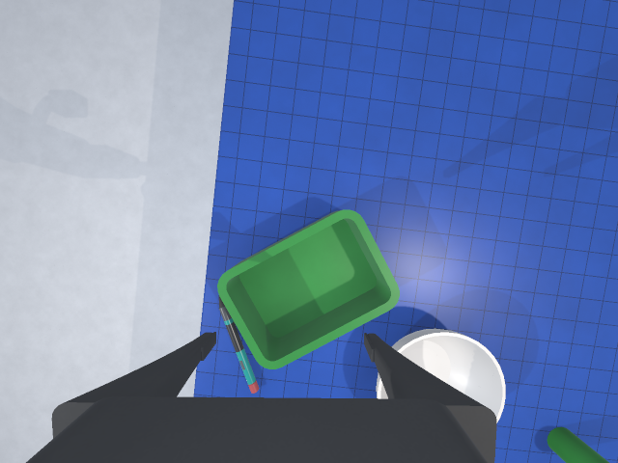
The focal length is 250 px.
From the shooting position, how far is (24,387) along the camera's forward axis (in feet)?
3.080

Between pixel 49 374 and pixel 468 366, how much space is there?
4.477 ft

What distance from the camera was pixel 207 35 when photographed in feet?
2.883

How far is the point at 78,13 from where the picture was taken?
868 millimetres

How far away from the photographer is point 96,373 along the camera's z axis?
3.085 feet

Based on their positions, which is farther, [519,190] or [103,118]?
[103,118]

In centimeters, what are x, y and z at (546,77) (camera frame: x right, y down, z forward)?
(24.0, -15.6, 25.8)

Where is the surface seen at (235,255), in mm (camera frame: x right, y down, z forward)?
(-76, 24, 263)

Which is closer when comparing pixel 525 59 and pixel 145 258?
pixel 525 59

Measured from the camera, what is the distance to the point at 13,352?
3.053 ft

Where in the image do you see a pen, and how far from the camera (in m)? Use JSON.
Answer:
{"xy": [238, 348], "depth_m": 0.260}

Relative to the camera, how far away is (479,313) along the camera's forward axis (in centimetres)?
27.1

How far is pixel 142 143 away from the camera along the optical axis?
2.939ft

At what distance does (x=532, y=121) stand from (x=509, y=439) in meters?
0.343

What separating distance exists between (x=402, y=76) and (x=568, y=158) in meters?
0.192

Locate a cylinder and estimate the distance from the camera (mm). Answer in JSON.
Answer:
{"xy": [572, 448], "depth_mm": 258}

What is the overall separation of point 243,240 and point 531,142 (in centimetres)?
31.3

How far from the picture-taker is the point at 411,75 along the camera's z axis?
0.840 feet

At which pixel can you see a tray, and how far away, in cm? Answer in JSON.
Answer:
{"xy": [308, 288], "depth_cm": 26.4}

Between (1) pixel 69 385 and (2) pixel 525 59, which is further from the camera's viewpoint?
(1) pixel 69 385
